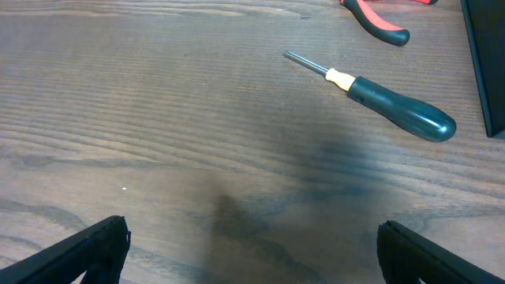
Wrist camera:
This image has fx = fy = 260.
For the tool tip to get to the dark-handled screwdriver at pixel column 411, row 113, move it 11.2 cm to the right, 1.1 cm up and 10.1 cm forward.
